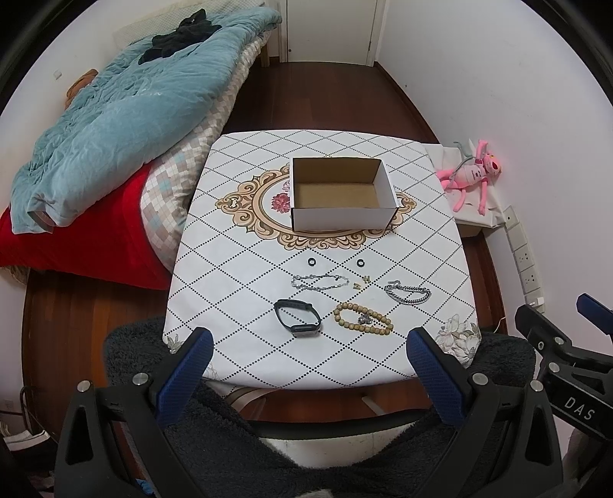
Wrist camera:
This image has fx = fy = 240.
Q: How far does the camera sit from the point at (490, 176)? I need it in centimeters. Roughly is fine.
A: 71
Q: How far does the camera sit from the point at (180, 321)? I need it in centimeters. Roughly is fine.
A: 35
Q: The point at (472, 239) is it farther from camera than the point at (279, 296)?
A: Yes.
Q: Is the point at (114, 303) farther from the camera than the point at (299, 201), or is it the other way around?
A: point at (114, 303)
